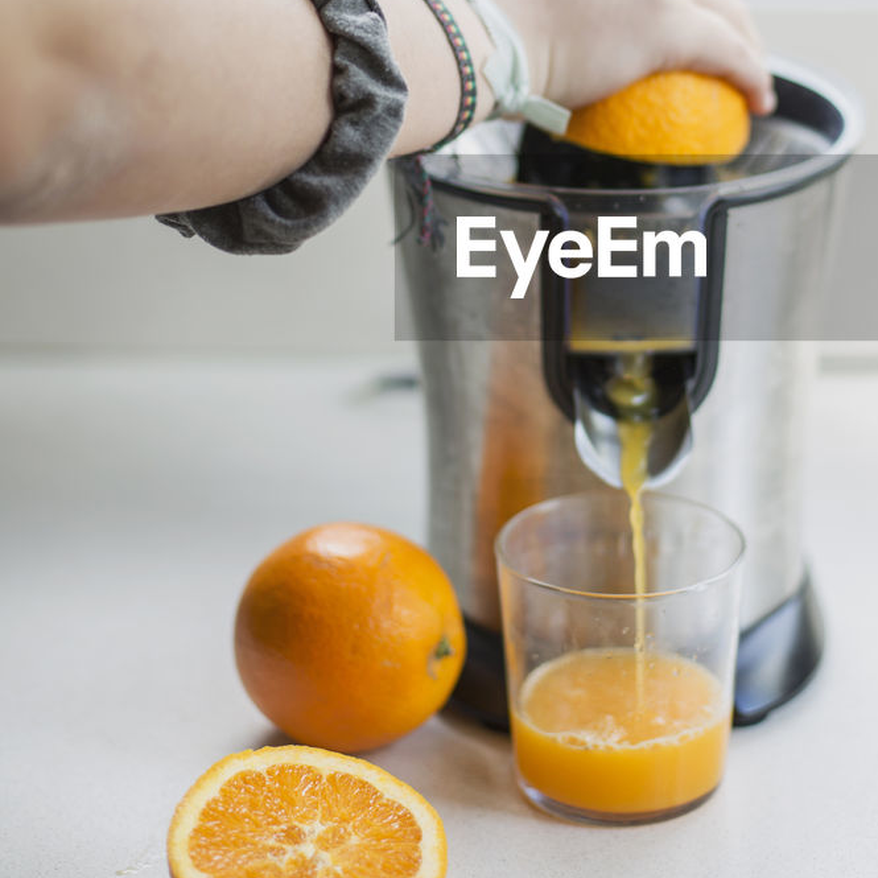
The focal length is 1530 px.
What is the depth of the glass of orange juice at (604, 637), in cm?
60.4
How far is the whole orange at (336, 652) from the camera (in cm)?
60.7
